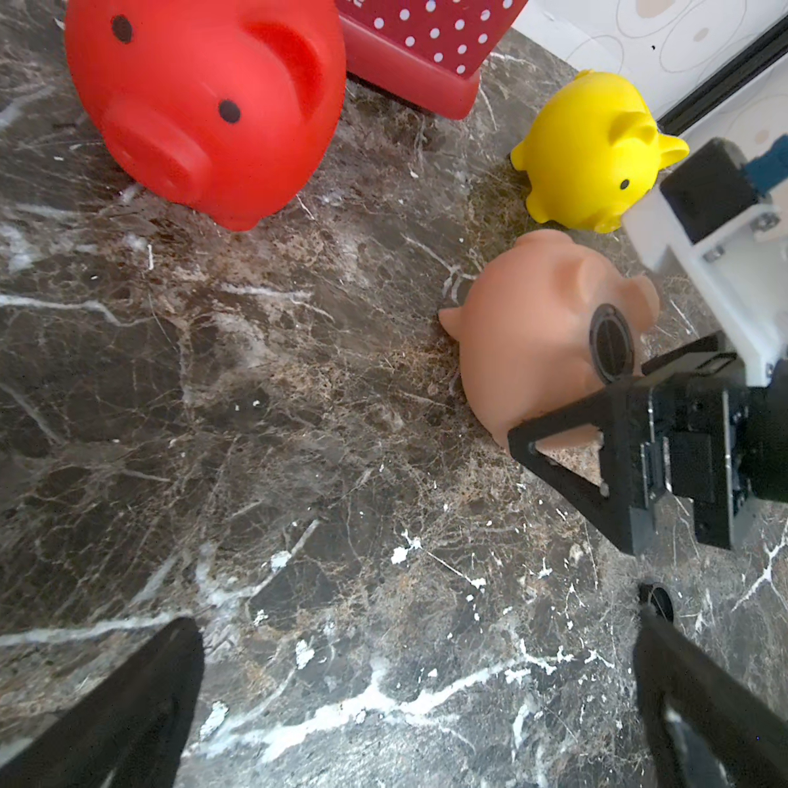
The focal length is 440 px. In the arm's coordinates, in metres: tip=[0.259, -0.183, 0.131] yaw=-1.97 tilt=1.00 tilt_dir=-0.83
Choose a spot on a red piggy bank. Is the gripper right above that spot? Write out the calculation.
Red piggy bank: at (209, 83)
Spot straight below the gripper: (258, 619)
Error right in the picture ≈ -0.063 m
Error up in the picture ≈ 0.162 m
Picture right, in the arm's axes = (cos(yaw), sin(yaw)) = (cos(-1.97), sin(-1.97)) = (-0.389, -0.921)
Picture up, in the arm's axes = (-sin(yaw), cos(yaw)) = (0.921, -0.389)
Move = error right × picture right + error up × picture up = -0.063 × (-0.389, -0.921) + 0.162 × (0.921, -0.389) = (0.174, -0.005) m
New position = tip + move = (0.259, -0.183) + (0.174, -0.005) = (0.433, -0.188) m
Length of the move = √(0.174² + (-0.005)²) = 0.174 m
Lined up (within 0.02 m)? 0.174 ≥ 0.02, so no
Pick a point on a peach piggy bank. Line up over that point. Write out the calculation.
Peach piggy bank: at (550, 321)
Spot straight below the gripper: (258, 619)
Error right in the picture ≈ 0.111 m
Error up in the picture ≈ 0.133 m
Picture right, in the arm's axes = (cos(yaw), sin(yaw)) = (cos(-1.97), sin(-1.97)) = (-0.389, -0.921)
Picture up, in the arm's axes = (-sin(yaw), cos(yaw)) = (0.921, -0.389)
Move = error right × picture right + error up × picture up = 0.111 × (-0.389, -0.921) + 0.133 × (0.921, -0.389) = (0.079, -0.154) m
New position = tip + move = (0.259, -0.183) + (0.079, -0.154) = (0.338, -0.337) m
Length of the move = √(0.079² + (-0.154)²) = 0.173 m
Lined up before the move (within 0.02 m)? 0.173 ≥ 0.02, so no
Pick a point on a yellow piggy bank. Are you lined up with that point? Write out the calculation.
Yellow piggy bank: at (594, 152)
Spot straight below the gripper: (258, 619)
Error right in the picture ≈ 0.194 m
Error up in the picture ≈ 0.306 m
Picture right, in the arm's axes = (cos(yaw), sin(yaw)) = (cos(-1.97), sin(-1.97)) = (-0.389, -0.921)
Picture up, in the arm's axes = (-sin(yaw), cos(yaw)) = (0.921, -0.389)
Move = error right × picture right + error up × picture up = 0.194 × (-0.389, -0.921) + 0.306 × (0.921, -0.389) = (0.206, -0.298) m
New position = tip + move = (0.259, -0.183) + (0.206, -0.298) = (0.465, -0.481) m
Length of the move = √(0.206² + (-0.298)²) = 0.362 m
Lined up (within 0.02 m)? 0.362 ≥ 0.02, so no
